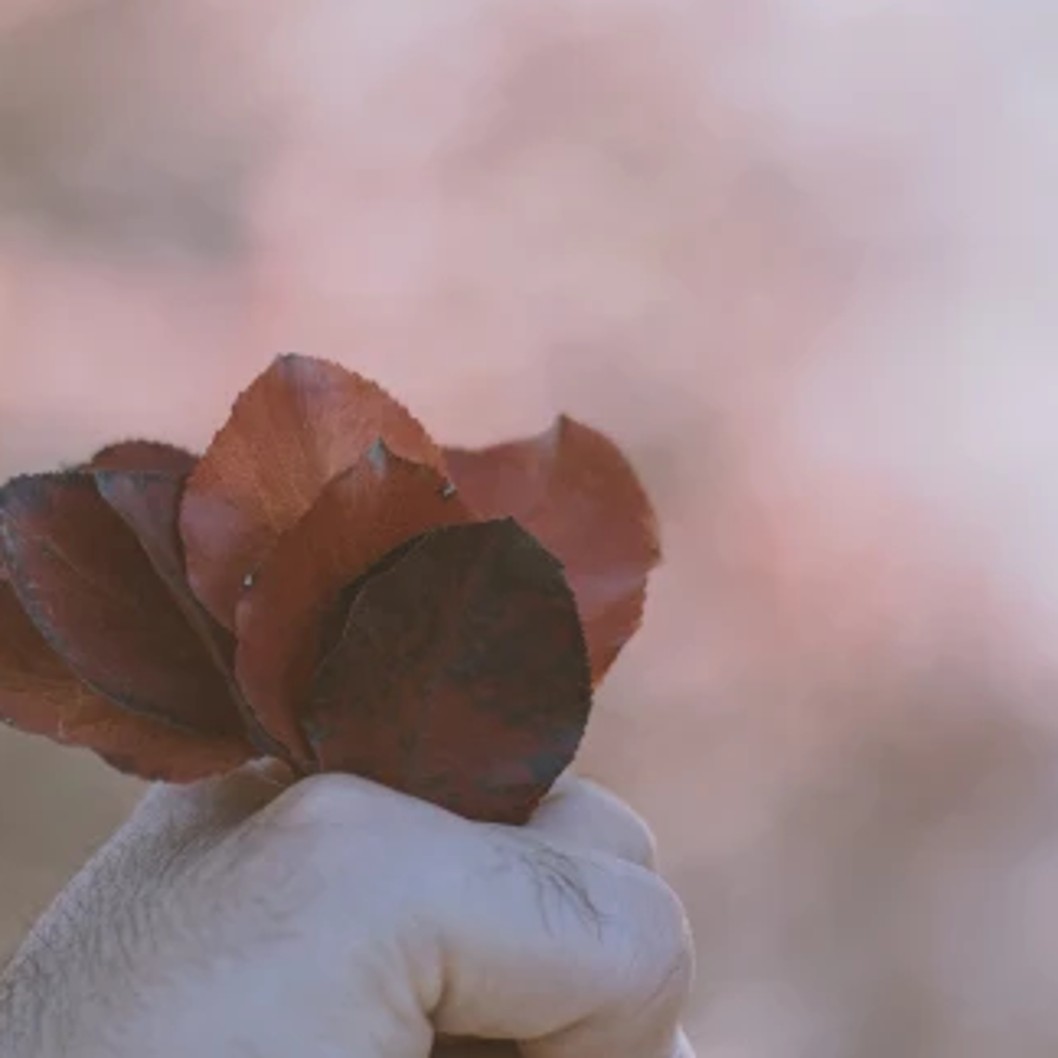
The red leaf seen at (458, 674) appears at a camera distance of 0.451m.
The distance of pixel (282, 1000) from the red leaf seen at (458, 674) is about 0.048m.
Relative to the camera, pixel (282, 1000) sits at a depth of 0.444m.
